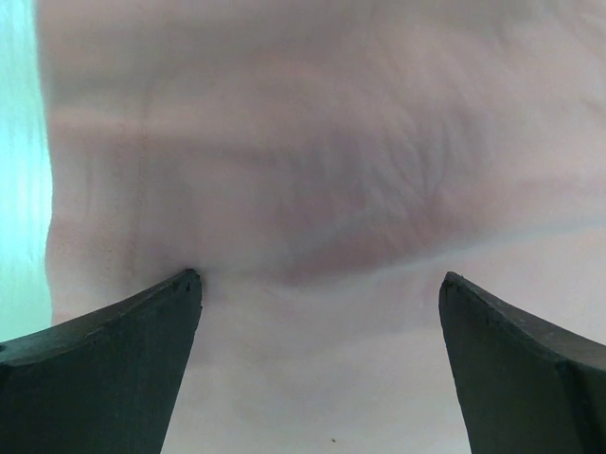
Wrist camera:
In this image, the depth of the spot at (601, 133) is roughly 16.0 cm.
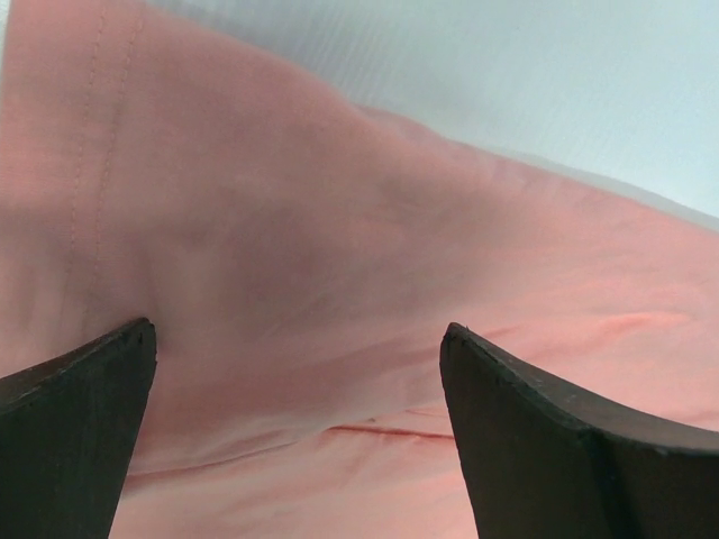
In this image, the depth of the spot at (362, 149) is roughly 14.7 cm.
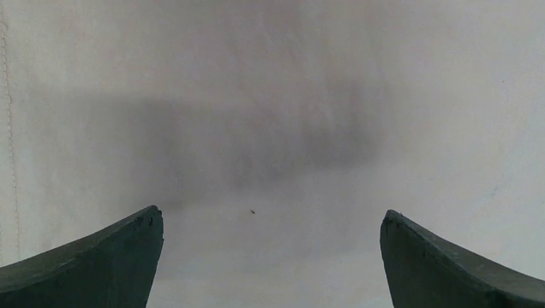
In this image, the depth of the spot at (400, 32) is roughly 17.8 cm.
